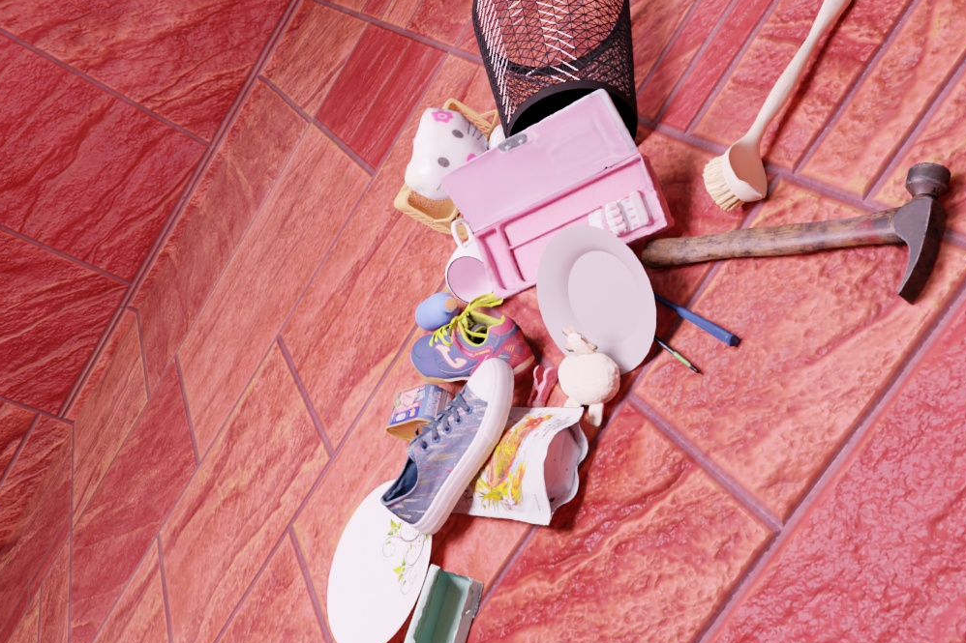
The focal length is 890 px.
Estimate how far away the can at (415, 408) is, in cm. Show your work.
Endpoints: (439, 385), (392, 435)
True size ≈ 9.6 cm
Apparent size = √((439 − 392)² + (435 − 385)²) = 69 px
Distance = focal length × true size ÷ apparent size = 890 × 9.6 ÷ 69 = 123.8 cm
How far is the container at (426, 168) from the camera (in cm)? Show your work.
Endpoints: (465, 104), (415, 220)
True size ≈ 19.3 cm
Apparent size = √((465 − 415)² + (220 − 104)²) = 126 px
Distance = focal length × true size ÷ apparent size = 890 × 19.3 ÷ 126 = 136.3 cm
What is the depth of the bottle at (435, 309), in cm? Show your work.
Endpoints: (417, 325), (457, 299)
True size ≈ 6.9 cm
Apparent size = √((457 − 417)² + (325 − 299)²) = 48 px
Distance = focal length × true size ÷ apparent size = 890 × 6.9 ÷ 48 = 127.9 cm
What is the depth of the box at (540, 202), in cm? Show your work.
Endpoints: (473, 239), (645, 158)
True size ≈ 22.1 cm
Apparent size = √((645 − 473)² + (239 − 158)²) = 190 px
Distance = focal length × true size ÷ apparent size = 890 × 22.1 ÷ 190 = 103.5 cm
